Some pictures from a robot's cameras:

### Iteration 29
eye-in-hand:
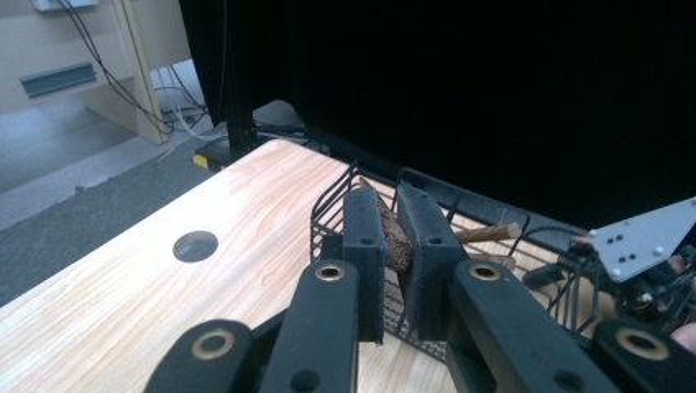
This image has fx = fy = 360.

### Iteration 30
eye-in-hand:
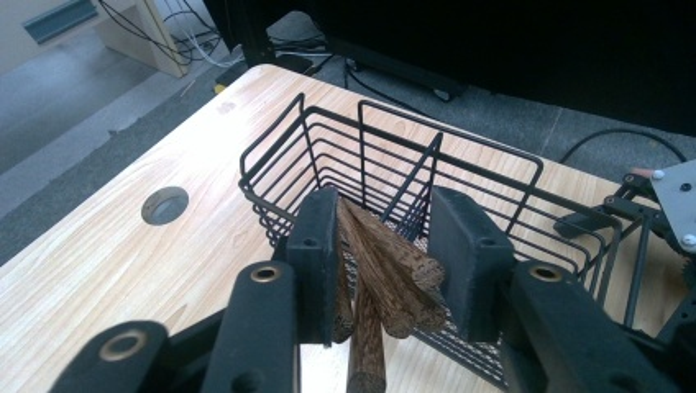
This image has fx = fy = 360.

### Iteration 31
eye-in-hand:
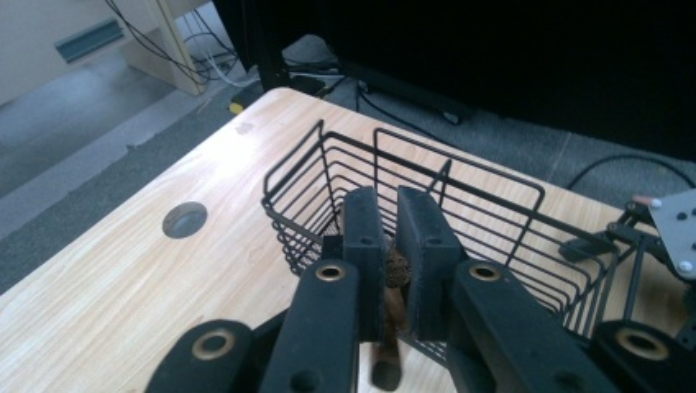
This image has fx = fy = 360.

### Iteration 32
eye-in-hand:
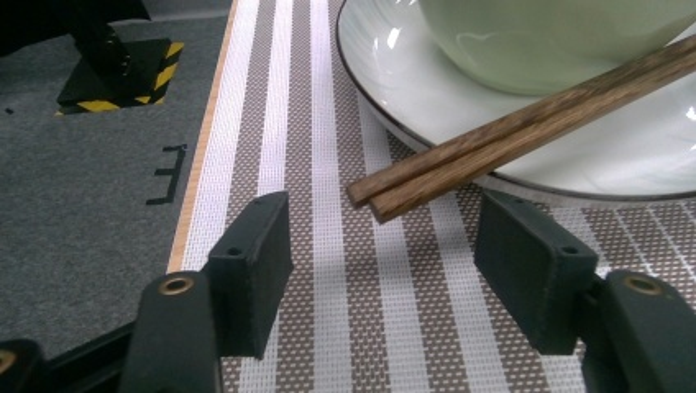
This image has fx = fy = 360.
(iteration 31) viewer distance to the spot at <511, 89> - 1.084 meters
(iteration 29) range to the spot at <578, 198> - 1.106 meters
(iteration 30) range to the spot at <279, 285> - 0.066 meters
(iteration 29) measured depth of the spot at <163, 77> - 1.658 meters
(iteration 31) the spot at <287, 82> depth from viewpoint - 1.496 meters
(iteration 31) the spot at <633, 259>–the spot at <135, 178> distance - 1.424 meters
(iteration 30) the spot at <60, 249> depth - 0.348 meters
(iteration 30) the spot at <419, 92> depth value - 1.375 meters
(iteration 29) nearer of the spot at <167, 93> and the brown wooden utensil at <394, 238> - the brown wooden utensil at <394, 238>
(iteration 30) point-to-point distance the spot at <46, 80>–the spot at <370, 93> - 1.466 meters
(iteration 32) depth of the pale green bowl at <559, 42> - 0.117 meters
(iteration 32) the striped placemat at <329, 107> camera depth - 0.172 meters
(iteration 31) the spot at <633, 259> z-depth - 0.323 meters
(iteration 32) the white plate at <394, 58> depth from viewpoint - 0.176 meters
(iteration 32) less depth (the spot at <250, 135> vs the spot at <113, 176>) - the spot at <250, 135>
